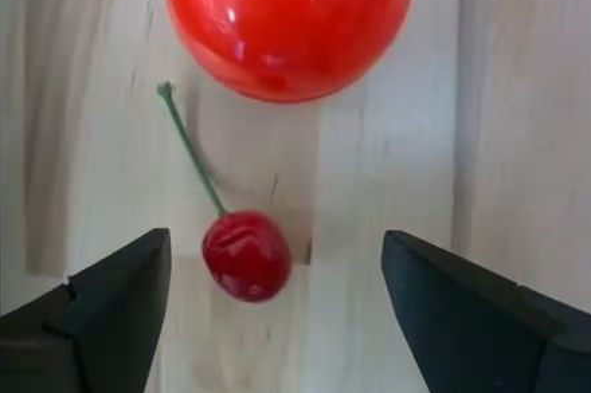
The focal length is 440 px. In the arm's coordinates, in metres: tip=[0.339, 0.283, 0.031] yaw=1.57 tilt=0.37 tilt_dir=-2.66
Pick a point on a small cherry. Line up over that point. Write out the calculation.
Small cherry: at (246, 256)
Where the gripper would land: (279, 246)
Gap right in the image ≈ -0.008 m
Gap up in the image ≈ -0.002 m
Image right, in the arm's axes = (cos(yaw), sin(yaw)) = (cos(1.57), sin(1.57)) = (0.001, 1.000)
Image up, in the arm's axes = (-sin(yaw), cos(yaw)) = (-1.000, 0.001)
Move = gap right * image right + gap up * image up = -0.008 * (0.001, 1.000) + (-0.002) * (-1.000, 0.001) = (0.002, -0.008) m
Goal = tip + move = (0.339, 0.283) + (0.002, -0.008) = (0.341, 0.275) m
Length of the move = sqrt(0.002^2 + (-0.008)^2) = 0.008 m
Lined up already (within 0.02 m)? 0.008 < 0.02, so yes
